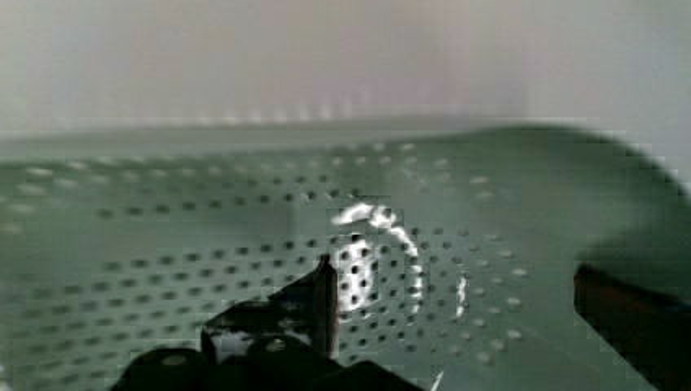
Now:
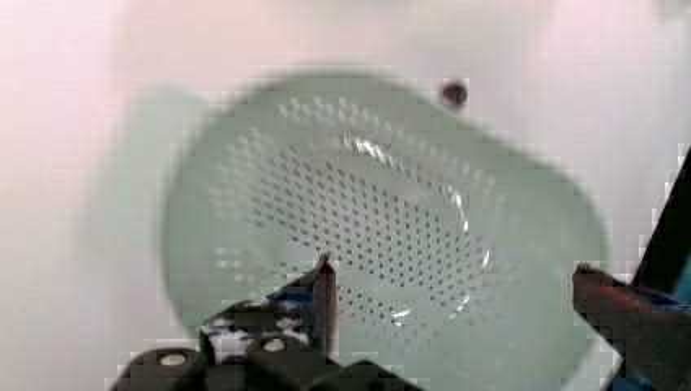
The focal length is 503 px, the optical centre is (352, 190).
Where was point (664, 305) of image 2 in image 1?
on the gripper
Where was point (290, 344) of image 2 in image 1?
on the gripper
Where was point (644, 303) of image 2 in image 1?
on the gripper
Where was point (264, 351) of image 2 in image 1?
on the gripper
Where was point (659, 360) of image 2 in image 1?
on the gripper
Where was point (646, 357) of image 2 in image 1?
on the gripper
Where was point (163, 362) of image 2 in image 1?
on the gripper
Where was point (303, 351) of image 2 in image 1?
on the gripper
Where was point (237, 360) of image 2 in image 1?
on the gripper
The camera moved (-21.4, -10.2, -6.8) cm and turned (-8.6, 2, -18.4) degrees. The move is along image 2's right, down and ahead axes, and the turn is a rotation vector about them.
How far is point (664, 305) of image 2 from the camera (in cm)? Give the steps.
In image 1: it moves with the camera, so can't triangulate
Depth by eye: about 12.9 cm
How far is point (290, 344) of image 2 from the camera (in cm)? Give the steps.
In image 1: it moves with the camera, so can't triangulate
Depth by eye: about 10.3 cm
